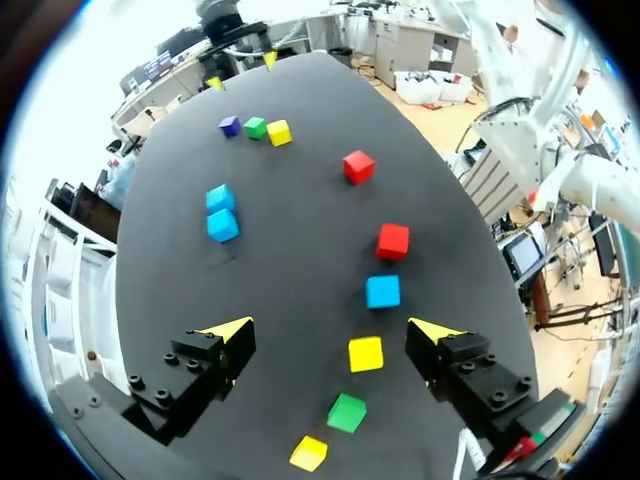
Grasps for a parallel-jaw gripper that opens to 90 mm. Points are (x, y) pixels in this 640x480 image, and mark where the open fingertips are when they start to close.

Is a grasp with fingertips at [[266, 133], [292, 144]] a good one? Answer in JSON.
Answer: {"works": true}

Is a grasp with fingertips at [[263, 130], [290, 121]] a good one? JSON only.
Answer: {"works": false, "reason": "misses"}

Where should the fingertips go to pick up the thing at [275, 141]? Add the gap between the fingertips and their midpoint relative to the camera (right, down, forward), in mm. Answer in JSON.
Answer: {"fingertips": [[265, 141], [295, 131]], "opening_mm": 54, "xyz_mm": [-86, -189, 326]}

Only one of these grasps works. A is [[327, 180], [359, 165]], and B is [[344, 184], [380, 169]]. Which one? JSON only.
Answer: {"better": "B", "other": "finger_hits_object"}

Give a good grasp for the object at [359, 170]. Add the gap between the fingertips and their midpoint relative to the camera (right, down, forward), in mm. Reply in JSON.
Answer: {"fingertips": [[339, 158], [373, 189]], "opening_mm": 73, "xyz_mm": [36, -101, 283]}

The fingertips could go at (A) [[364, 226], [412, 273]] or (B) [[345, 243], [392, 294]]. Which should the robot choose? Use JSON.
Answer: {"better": "A", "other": "misses"}

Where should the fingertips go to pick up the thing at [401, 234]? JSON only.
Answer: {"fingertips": [[368, 241], [411, 249]]}

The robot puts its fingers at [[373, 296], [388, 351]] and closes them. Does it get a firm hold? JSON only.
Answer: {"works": false, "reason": "finger_hits_object"}

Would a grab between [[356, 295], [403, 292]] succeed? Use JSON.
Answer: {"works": true}

